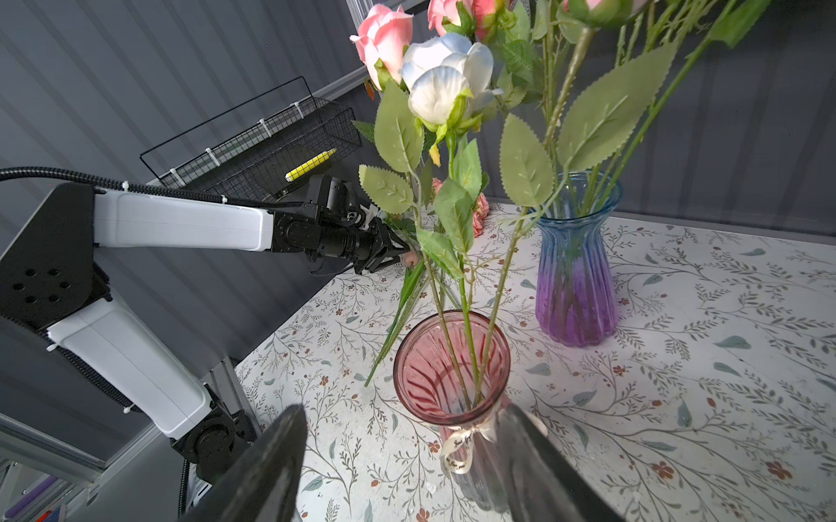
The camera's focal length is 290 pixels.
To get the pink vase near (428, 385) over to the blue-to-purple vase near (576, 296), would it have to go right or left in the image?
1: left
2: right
2
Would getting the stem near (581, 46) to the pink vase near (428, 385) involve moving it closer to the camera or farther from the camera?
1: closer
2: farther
2
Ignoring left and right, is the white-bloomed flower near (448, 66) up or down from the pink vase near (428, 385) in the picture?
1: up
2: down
1
